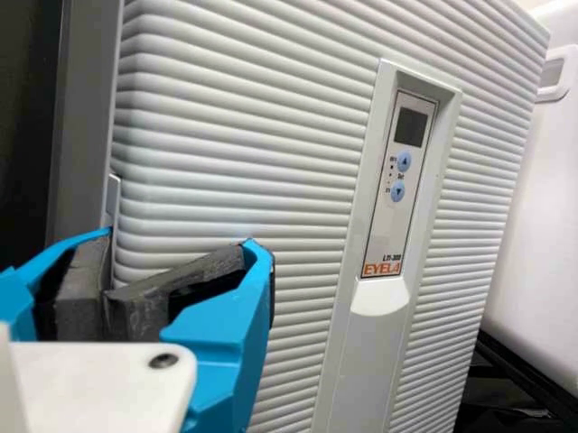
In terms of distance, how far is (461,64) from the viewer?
249 millimetres

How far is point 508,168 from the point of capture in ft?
1.00

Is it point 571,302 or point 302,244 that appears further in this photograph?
point 571,302

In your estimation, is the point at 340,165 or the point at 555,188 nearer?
the point at 340,165

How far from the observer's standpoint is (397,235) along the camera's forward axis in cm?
25.2

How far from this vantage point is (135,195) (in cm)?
16.2

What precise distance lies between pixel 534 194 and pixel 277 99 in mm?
260

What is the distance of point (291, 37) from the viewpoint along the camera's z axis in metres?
0.18

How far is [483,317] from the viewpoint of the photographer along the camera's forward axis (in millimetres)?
377

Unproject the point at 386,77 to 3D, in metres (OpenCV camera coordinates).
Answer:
(0.053, -0.072, 0.215)

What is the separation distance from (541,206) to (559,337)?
103mm

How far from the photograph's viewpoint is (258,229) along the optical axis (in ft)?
0.63

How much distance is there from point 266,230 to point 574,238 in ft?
0.82

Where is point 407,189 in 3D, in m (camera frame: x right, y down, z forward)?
(0.074, -0.014, 0.249)

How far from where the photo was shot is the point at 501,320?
0.36m

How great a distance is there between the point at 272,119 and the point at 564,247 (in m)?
0.26

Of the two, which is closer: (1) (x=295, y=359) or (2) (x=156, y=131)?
(2) (x=156, y=131)

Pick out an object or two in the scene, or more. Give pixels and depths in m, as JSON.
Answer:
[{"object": "incubator door", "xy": [236, 153], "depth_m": 0.178}]
